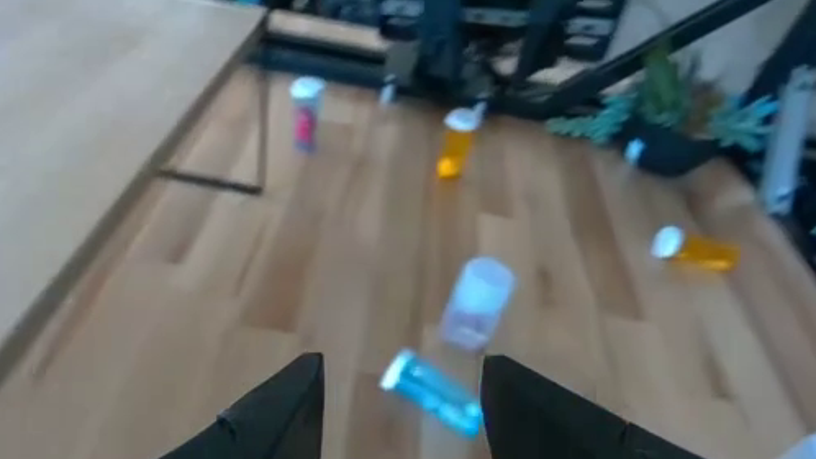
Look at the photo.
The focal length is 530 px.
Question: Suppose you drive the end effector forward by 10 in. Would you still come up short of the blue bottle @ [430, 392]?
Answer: No.

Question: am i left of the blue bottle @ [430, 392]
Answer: Yes.

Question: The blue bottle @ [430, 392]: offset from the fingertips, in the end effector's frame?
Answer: Right by 1.1 in, down by 4.5 in and forward by 7.3 in.

